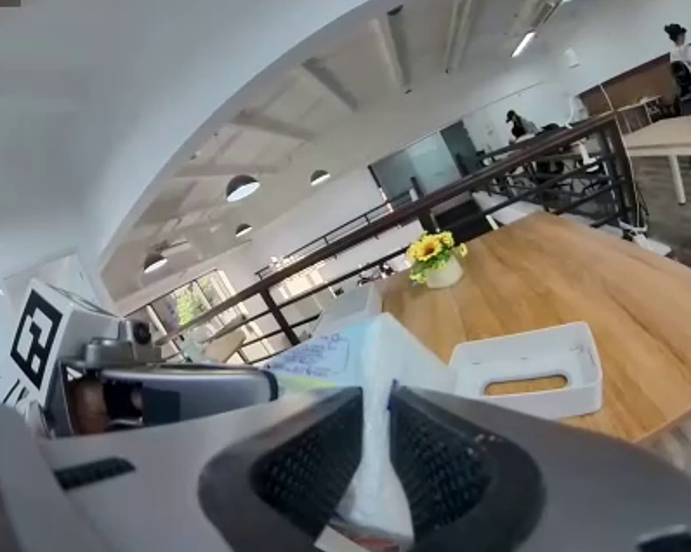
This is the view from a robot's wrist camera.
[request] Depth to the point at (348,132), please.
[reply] ~5.95 meters
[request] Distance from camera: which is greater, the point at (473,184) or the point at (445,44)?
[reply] The point at (445,44)
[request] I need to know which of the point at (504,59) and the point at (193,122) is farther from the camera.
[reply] The point at (504,59)
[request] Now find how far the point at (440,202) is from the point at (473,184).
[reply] ~0.21 meters
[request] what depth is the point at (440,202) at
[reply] ~1.35 meters
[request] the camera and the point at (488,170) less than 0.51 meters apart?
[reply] Nope
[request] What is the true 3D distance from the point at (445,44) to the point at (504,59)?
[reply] ~1.87 meters
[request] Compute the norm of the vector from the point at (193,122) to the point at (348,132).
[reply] ~5.16 meters
